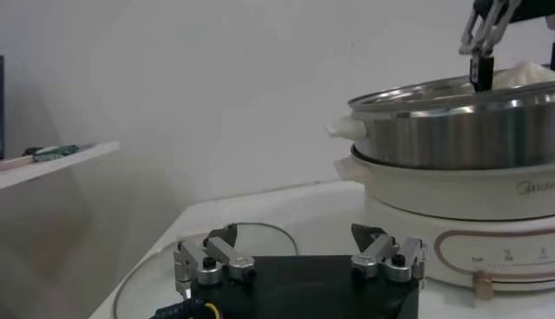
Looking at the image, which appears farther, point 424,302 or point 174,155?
point 174,155

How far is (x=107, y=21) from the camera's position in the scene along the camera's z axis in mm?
663

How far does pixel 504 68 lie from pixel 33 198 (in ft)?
4.133

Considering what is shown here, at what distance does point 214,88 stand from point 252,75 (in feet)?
0.327

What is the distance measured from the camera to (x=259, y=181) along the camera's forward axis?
76.1cm

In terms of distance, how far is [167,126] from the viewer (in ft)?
2.387

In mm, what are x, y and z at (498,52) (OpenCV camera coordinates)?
(491, -247, 635)

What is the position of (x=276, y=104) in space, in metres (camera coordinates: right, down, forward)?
(-0.010, -0.142, 0.703)

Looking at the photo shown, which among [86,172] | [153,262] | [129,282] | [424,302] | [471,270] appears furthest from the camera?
[86,172]

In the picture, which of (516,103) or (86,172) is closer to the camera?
(516,103)

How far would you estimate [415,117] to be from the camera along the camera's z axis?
0.924 ft

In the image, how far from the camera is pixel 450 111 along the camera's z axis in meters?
0.261

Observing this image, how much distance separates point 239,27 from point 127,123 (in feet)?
1.232

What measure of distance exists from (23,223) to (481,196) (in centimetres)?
109.8

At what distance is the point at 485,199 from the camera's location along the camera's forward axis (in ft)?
0.886

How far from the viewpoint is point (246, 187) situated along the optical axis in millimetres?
767

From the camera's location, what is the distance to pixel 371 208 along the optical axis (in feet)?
1.246

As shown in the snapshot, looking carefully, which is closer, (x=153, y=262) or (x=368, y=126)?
(x=368, y=126)

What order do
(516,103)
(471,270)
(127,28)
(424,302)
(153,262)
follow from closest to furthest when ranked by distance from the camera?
1. (516,103)
2. (471,270)
3. (424,302)
4. (153,262)
5. (127,28)

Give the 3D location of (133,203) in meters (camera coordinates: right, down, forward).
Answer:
(-0.411, 0.115, 0.792)

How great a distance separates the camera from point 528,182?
254mm

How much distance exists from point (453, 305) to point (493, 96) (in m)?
0.221

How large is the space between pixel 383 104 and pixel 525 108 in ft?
0.393
